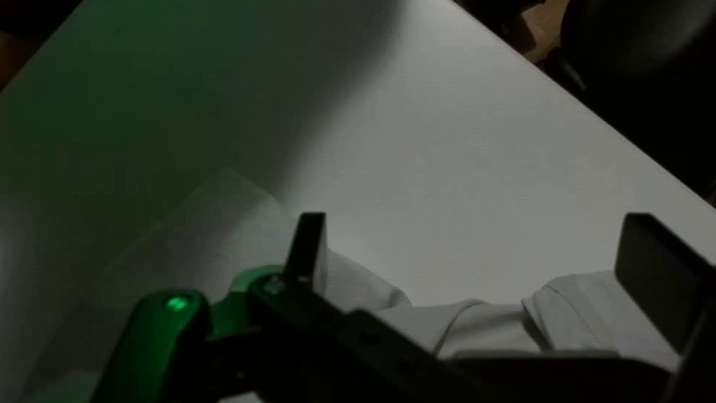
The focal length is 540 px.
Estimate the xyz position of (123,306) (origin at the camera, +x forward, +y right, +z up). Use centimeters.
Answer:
(34.6, -14.8, -6.6)

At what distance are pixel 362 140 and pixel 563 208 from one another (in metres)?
0.12

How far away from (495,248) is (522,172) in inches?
1.85

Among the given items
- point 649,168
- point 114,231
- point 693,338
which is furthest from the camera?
point 114,231

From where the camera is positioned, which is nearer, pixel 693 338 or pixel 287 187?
pixel 693 338

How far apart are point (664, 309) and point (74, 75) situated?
1.202ft

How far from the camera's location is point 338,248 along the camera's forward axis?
330 mm

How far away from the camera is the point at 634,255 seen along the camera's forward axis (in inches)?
5.91

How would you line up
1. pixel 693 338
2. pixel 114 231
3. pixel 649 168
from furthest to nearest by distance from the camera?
pixel 114 231 > pixel 649 168 > pixel 693 338

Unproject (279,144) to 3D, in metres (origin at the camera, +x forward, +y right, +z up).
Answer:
(0.339, -0.049, 0.036)

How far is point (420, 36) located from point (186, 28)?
0.502 ft

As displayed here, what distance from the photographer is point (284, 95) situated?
1.118 feet

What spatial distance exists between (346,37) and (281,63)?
45 millimetres

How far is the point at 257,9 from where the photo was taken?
1.138ft

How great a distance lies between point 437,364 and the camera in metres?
0.09

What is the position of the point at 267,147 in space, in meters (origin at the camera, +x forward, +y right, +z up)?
(0.340, -0.057, 0.034)

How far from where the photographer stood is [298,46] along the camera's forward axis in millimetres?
341

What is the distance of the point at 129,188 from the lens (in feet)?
1.15

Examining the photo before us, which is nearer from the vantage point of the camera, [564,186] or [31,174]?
[564,186]

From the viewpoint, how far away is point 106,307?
348 mm

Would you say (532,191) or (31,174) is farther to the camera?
(31,174)

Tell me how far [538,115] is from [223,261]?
210 millimetres

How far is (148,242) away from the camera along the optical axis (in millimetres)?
347
